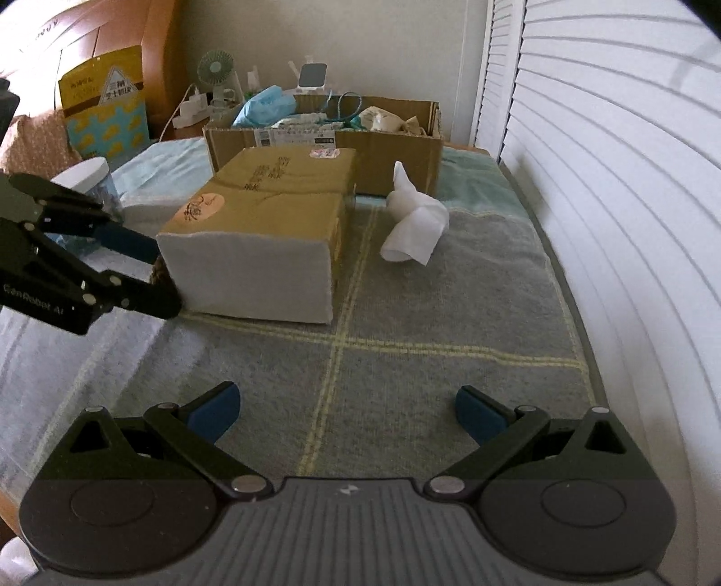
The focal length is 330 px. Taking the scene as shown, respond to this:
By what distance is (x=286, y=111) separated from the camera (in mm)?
327

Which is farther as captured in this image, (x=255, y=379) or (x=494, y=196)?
(x=494, y=196)

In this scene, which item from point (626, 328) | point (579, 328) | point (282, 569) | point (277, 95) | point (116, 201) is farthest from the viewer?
point (277, 95)

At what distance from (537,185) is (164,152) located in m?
0.529

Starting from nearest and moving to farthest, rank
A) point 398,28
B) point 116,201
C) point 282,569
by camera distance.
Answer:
point 282,569
point 116,201
point 398,28

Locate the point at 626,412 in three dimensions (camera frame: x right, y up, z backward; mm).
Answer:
(158, -58, -136)

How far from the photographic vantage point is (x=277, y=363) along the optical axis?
172 millimetres

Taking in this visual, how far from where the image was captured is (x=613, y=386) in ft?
0.506

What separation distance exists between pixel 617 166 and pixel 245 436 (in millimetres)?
279

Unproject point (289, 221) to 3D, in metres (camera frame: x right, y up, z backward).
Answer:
(-0.029, 0.043, -0.158)

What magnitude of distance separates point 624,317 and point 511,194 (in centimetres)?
20.9

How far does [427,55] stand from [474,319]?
0.896 metres

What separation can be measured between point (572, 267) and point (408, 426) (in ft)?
0.642

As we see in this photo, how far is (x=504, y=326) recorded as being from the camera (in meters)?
0.187

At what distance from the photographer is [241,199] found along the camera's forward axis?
6.79 inches

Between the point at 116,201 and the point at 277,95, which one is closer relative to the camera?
the point at 116,201

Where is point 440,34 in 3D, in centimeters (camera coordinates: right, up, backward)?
(25.1, 74.8, -66.3)

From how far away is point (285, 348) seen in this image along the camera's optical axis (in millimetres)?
179

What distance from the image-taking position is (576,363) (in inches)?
6.62

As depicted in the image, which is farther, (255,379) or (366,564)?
(255,379)

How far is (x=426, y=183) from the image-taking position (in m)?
0.278

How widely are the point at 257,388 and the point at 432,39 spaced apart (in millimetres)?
973

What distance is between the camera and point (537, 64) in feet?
0.898
